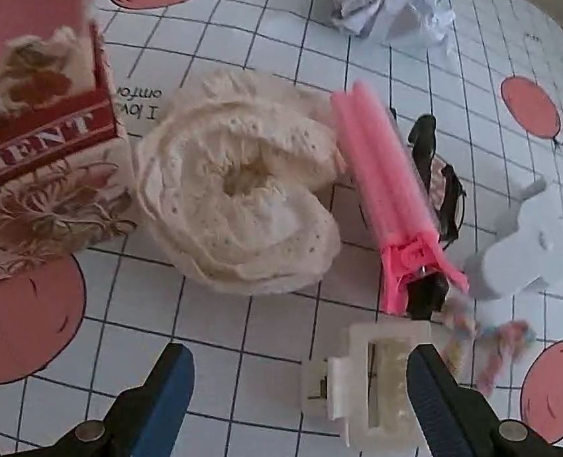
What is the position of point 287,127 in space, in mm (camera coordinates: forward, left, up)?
(149, -2, 38)

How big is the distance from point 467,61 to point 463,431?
0.281 m

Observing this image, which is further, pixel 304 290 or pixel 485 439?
pixel 304 290

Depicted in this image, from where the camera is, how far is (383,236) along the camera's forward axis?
0.497 feet

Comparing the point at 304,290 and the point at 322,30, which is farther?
the point at 322,30

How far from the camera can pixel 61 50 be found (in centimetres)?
6.9

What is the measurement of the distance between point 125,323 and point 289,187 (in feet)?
0.281

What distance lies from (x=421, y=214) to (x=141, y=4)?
0.675ft

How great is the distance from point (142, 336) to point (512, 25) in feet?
1.334

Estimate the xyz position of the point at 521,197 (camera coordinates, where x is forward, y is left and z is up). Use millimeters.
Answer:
(233, -156, 22)

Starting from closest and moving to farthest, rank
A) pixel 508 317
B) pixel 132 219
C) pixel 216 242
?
1. pixel 216 242
2. pixel 132 219
3. pixel 508 317

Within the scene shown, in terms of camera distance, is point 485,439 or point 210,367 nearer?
point 485,439

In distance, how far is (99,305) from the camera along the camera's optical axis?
155mm

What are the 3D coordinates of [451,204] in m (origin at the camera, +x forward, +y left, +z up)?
(0.183, -0.081, 0.012)

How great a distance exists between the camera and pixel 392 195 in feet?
0.507

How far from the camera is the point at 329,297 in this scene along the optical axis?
0.589ft

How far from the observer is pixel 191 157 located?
144 millimetres

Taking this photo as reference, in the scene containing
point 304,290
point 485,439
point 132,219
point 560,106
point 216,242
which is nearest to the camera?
point 485,439

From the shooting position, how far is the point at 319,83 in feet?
0.728

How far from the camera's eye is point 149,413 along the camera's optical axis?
0.074 metres

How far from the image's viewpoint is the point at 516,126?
258 mm

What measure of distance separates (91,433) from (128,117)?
15.8 cm

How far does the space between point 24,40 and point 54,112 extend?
0.076 ft
